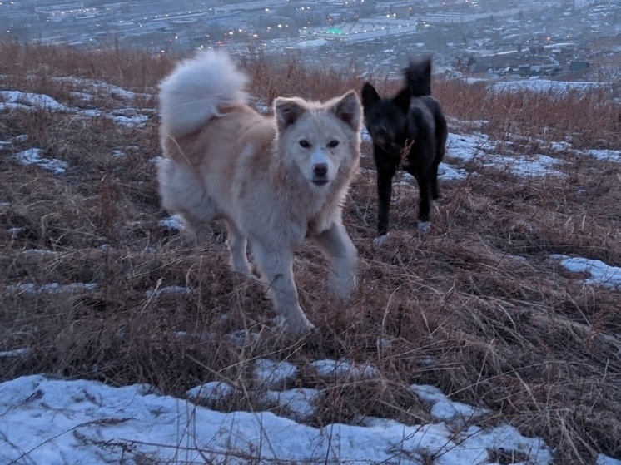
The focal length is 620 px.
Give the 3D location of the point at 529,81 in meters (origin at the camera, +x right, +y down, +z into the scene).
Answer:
(3.44, -2.37, 9.76)

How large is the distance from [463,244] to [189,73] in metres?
1.96

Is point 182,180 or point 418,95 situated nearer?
point 182,180

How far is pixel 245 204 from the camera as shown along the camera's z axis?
314 centimetres

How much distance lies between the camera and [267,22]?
1214cm

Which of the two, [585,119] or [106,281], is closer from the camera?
[106,281]

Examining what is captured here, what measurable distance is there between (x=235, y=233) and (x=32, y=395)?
5.78 ft

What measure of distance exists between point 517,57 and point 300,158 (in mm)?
9950

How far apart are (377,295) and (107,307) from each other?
4.05 ft

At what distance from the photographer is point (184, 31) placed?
38.1ft

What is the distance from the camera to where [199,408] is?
2148 millimetres

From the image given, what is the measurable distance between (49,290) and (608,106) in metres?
7.95

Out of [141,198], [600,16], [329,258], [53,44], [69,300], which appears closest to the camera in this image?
[69,300]

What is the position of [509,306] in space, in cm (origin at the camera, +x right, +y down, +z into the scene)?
(97, 36, 304)

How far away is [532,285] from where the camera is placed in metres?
3.31

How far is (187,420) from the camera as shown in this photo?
6.72 feet

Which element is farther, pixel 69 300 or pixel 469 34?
pixel 469 34

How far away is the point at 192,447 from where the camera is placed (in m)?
1.92

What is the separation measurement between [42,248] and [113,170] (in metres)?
1.51

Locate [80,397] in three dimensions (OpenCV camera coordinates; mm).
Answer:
(-813, 582, 2191)

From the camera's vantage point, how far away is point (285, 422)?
2.10m

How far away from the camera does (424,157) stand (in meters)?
4.54

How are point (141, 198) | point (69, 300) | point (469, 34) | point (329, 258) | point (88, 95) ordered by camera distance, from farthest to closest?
point (469, 34)
point (88, 95)
point (141, 198)
point (329, 258)
point (69, 300)
